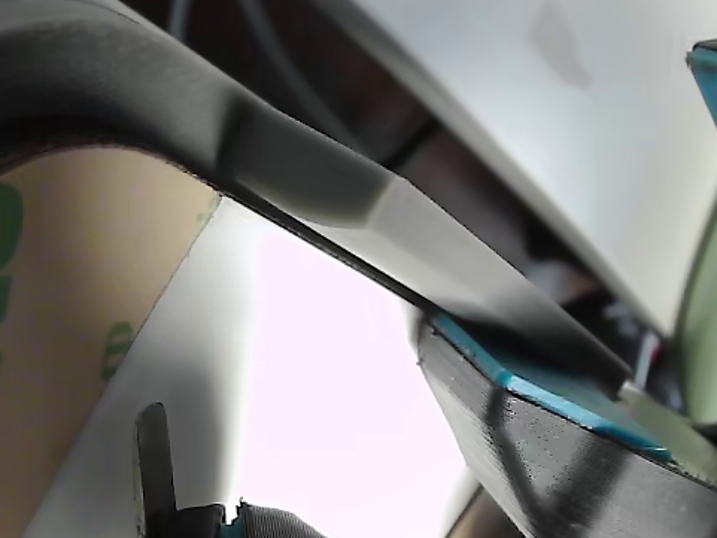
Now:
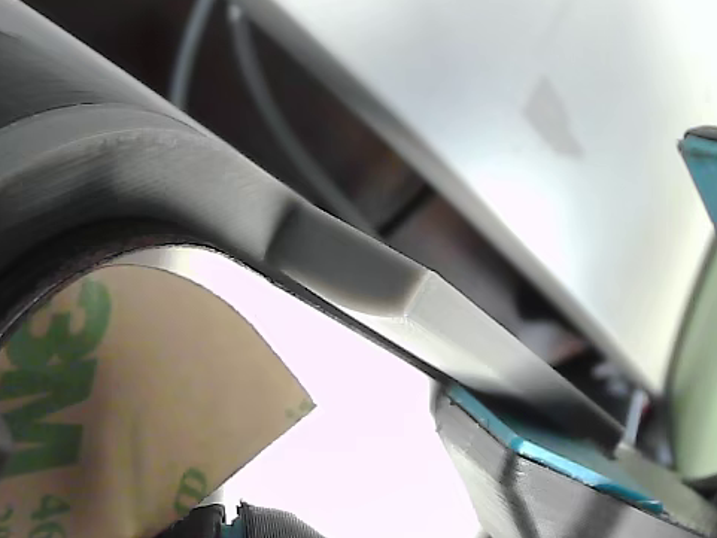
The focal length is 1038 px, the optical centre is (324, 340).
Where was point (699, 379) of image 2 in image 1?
[711, 320]
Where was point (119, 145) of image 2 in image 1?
[40, 35]
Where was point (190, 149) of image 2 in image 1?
[124, 41]
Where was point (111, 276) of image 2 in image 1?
[25, 180]
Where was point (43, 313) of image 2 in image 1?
out of view
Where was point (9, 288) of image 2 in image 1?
out of view
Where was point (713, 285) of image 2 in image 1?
out of view
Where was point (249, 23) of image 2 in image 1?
out of view
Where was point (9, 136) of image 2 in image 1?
out of view
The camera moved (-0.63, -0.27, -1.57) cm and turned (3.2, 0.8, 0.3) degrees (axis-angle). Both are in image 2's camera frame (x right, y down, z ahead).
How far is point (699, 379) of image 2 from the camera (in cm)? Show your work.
In image 1: (711, 320)
Lens distortion: too large to triangulate
Estimated depth ≈ 59.7 cm
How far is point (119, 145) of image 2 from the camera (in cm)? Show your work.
In image 1: (40, 35)
Lens distortion: too large to triangulate
Estimated depth ≈ 10.6 cm
